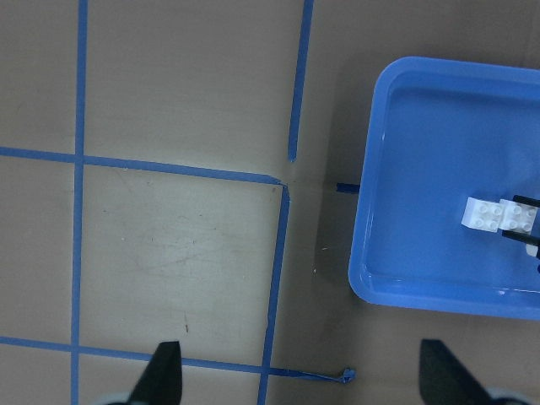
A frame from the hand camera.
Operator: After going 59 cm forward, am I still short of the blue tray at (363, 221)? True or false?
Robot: false
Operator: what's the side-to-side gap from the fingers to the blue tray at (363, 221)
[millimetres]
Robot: Just about 85 mm right.
